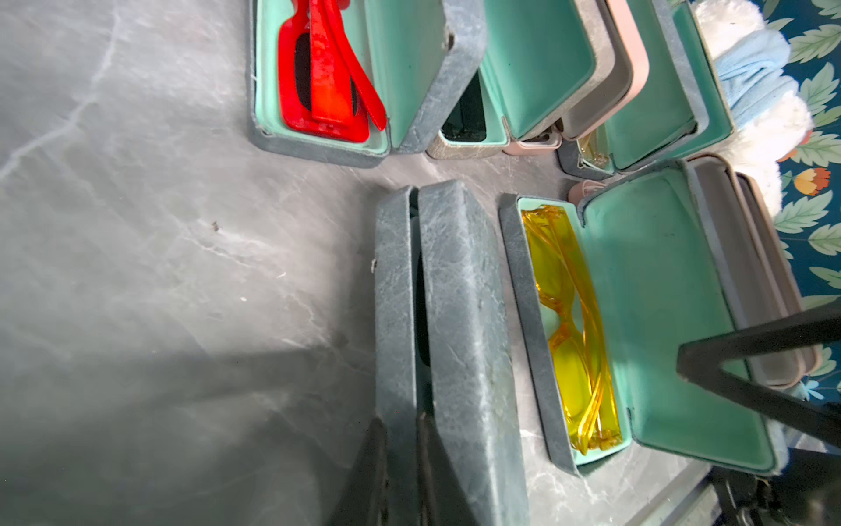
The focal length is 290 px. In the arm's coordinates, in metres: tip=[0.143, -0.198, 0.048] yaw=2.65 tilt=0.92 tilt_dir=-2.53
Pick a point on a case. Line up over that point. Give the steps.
Case: pixel (655, 242)
Spot straight below the gripper: (411, 428)
Error right in the picture ≈ 0.175 m
Error up in the picture ≈ 0.089 m
Picture right, in the arm's axes = (cos(yaw), sin(yaw)) = (cos(2.65), sin(2.65)) = (-0.882, 0.472)
Picture up, in the arm's axes = (-sin(yaw), cos(yaw)) = (-0.472, -0.882)
Move = error right × picture right + error up × picture up = 0.175 × (-0.882, 0.472) + 0.089 × (-0.472, -0.882) = (-0.196, 0.004) m
New position = tip + move = (0.143, -0.198) + (-0.196, 0.004) = (-0.053, -0.194) m
Length of the move = √((-0.196)² + 0.004²) = 0.196 m
Lined up before the move (within 0.02 m)? 0.196 ≥ 0.02, so no
